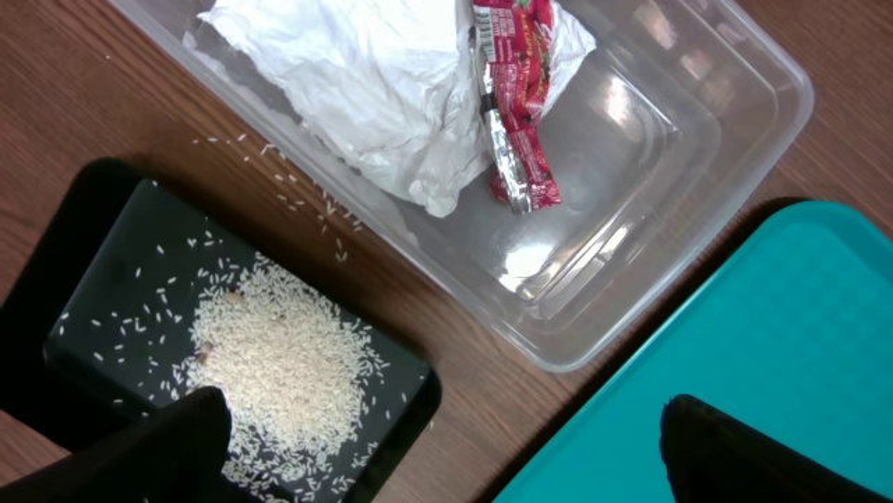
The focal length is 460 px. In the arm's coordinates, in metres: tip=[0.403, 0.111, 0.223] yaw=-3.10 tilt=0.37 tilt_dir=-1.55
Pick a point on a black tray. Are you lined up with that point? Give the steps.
Black tray: at (76, 396)
Where the gripper would land: (445, 274)
Gap right in the picture ~ -0.269 m
Gap up in the picture ~ -0.091 m
Picture right, in the arm's axes = (cos(yaw), sin(yaw)) = (cos(-3.10), sin(-3.10)) = (-0.999, -0.042)
Picture up, in the arm's axes = (-sin(yaw), cos(yaw)) = (0.042, -0.999)
Move = gap right * picture right + gap up * picture up = -0.269 * (-0.999, -0.042) + (-0.091) * (0.042, -0.999) = (0.265, 0.102) m
Goal = tip + move = (0.403, 0.111) + (0.265, 0.102) = (0.668, 0.213) m
Distance to move = sqrt(0.265**2 + 0.102**2) = 0.284 m
Lined up (within 0.02 m)? 0.284 >= 0.02, so no
